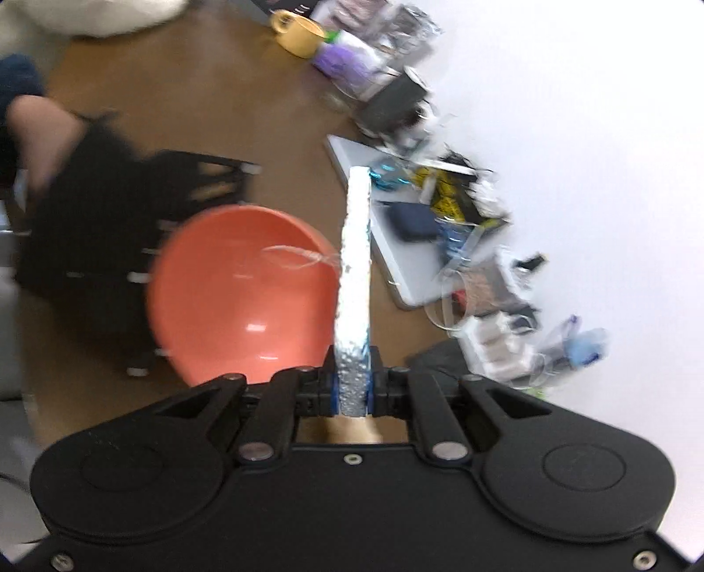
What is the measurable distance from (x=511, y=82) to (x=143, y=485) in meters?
0.85

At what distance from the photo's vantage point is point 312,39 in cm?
60.2

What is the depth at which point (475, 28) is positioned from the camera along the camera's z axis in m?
0.60

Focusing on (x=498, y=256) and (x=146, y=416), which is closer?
(x=146, y=416)

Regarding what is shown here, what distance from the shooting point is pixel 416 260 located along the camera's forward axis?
54.3 centimetres

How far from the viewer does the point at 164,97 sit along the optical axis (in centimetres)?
32.0

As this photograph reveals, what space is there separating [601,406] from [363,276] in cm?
75.1

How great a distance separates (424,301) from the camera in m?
0.51

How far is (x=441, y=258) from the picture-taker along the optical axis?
0.62 metres

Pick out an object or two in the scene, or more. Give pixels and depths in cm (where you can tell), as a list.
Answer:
- flat sponge (354, 273)
- laptop (383, 229): 50.8 cm
- yellow mug (297, 32): 57.9 cm

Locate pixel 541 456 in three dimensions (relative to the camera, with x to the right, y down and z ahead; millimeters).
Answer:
(36, 33, 50)

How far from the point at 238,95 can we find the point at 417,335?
462mm

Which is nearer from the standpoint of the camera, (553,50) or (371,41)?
(553,50)

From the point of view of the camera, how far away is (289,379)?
91 millimetres

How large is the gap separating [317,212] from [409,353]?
230 mm

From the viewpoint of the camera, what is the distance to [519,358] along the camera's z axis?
52.1 cm

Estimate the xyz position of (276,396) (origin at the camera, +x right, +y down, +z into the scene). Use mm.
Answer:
(-20, 28, 80)
